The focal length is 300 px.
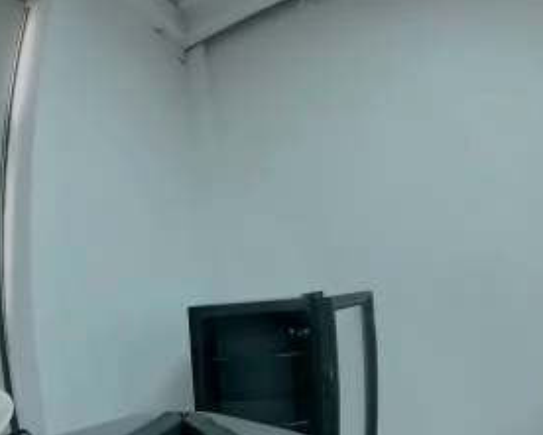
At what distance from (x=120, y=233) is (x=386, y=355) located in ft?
4.12

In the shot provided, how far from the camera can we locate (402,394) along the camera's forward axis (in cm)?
119.9

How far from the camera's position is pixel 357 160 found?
1.48 meters

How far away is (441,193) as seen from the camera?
4.357ft

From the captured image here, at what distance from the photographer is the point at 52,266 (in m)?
0.74

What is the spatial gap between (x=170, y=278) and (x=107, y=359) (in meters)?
0.48

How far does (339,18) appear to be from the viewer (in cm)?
161.6

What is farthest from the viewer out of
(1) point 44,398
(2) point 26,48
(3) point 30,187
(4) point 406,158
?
(4) point 406,158

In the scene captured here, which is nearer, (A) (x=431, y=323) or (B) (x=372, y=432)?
(B) (x=372, y=432)

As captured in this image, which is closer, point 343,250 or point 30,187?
point 30,187

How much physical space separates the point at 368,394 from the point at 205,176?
134.2cm

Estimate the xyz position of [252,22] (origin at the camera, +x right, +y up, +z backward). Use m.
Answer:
(-0.060, 1.242, -1.808)

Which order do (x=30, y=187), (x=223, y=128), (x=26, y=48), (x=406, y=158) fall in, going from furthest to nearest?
(x=223, y=128), (x=406, y=158), (x=26, y=48), (x=30, y=187)

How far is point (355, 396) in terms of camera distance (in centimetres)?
100.6

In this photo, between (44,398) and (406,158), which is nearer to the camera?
(44,398)

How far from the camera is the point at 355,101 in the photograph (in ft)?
5.00

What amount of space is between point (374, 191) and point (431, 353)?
2.461 ft

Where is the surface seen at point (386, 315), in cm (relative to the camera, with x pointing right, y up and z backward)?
(52.7, -41.7, -130.3)

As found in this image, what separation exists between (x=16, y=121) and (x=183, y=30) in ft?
4.42

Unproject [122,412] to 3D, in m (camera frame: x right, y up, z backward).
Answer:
(-0.502, -0.698, -0.825)

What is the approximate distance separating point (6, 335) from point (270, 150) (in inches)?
57.82

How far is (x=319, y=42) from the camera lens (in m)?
1.64

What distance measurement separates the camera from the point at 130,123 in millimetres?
1264
